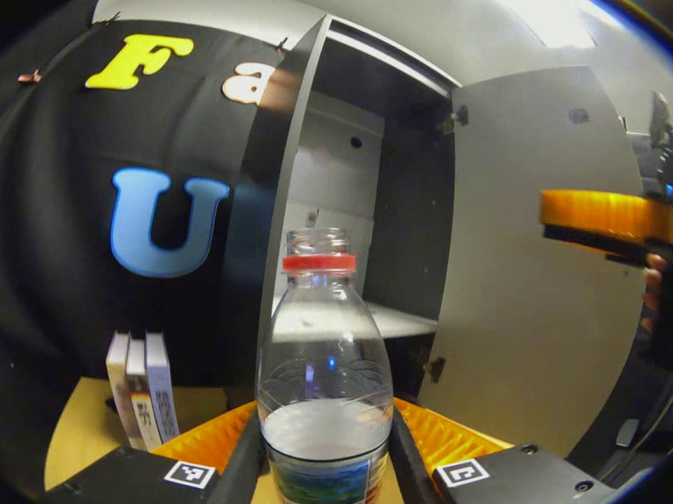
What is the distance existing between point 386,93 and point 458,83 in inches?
7.43

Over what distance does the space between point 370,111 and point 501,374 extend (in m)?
0.821

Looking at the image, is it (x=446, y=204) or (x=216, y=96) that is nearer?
(x=446, y=204)

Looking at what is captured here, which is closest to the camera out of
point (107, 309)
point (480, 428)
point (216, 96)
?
point (480, 428)

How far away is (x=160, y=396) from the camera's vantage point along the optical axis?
1.026 feet

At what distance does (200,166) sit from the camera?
2.239 feet

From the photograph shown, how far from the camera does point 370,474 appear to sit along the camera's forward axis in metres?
0.084

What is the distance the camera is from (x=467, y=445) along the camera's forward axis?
7.7 cm

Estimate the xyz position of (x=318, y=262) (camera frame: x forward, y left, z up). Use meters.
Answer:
(0.105, 0.007, -0.004)

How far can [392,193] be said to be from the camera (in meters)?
0.728

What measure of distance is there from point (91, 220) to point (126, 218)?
10.3 cm

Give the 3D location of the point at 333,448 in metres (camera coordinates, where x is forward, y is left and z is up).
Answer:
(0.080, 0.000, -0.081)

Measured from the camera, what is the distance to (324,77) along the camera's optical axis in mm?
581

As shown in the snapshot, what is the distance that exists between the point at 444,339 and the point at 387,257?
28.8 centimetres

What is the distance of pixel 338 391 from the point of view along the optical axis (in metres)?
0.087

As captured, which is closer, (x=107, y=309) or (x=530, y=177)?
(x=530, y=177)

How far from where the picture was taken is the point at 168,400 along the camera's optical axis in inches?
12.62
